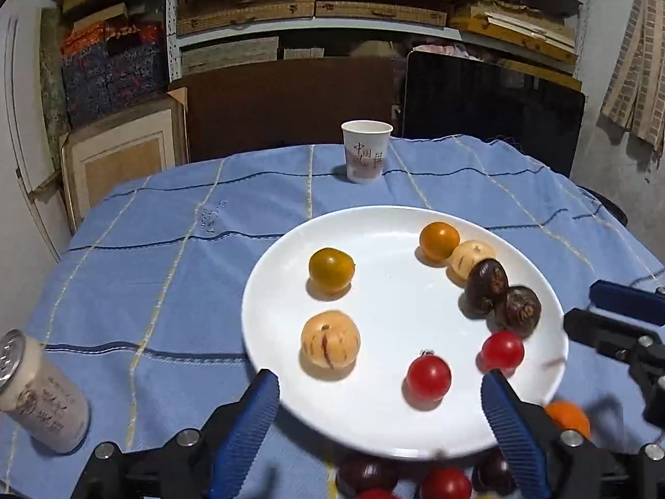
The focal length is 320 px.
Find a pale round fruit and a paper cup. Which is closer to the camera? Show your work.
Pale round fruit: at (330, 338), depth ≈ 19.5 cm
Paper cup: at (365, 140), depth ≈ 39.6 cm
Comparison: 19.5 < 39.6
Closer to the camera: pale round fruit
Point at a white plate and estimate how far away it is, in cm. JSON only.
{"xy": [402, 305], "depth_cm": 27.0}
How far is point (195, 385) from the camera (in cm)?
20.2
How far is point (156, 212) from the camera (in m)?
0.368
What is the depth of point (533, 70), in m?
1.093
